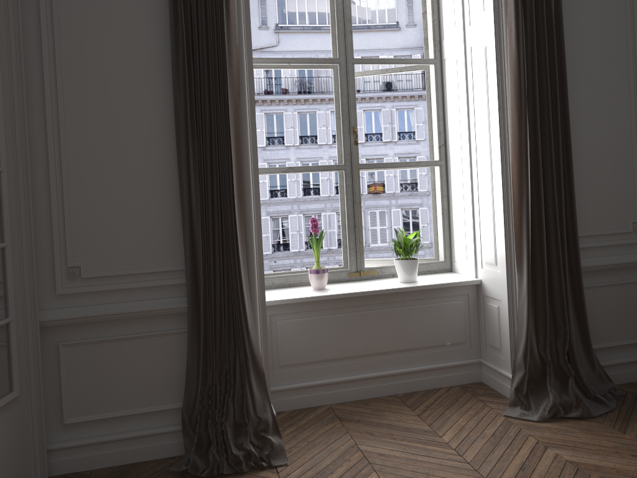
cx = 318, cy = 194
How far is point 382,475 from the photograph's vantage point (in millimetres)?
2554

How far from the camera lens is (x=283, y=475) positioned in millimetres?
2601

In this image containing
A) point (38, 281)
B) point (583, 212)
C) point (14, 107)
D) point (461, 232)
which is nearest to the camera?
point (14, 107)

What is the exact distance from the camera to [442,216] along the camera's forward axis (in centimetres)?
397

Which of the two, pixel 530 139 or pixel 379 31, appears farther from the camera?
pixel 379 31

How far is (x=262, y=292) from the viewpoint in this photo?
298cm

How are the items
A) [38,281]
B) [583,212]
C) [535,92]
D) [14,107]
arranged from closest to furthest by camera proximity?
[14,107] → [38,281] → [535,92] → [583,212]

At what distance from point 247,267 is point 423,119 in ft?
14.6

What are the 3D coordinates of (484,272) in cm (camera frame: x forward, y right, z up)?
(359, 109, -51)

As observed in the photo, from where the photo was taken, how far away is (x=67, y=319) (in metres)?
2.72

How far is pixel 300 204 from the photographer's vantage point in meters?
6.68

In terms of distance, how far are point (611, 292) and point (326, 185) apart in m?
3.75

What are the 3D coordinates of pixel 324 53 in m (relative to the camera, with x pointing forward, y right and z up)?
(6.73, 0.07, 1.72)

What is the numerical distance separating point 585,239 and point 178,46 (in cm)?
271

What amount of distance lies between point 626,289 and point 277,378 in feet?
7.58

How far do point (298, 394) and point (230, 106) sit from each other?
70.9 inches

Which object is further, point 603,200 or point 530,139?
point 603,200

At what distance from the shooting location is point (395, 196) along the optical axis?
22.4 feet

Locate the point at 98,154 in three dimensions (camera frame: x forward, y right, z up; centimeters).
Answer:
(280, -112, 20)

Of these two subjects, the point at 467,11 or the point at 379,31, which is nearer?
the point at 467,11

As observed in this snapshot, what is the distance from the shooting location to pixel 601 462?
2.57 meters

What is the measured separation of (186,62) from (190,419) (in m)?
1.80

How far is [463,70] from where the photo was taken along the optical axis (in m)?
3.69
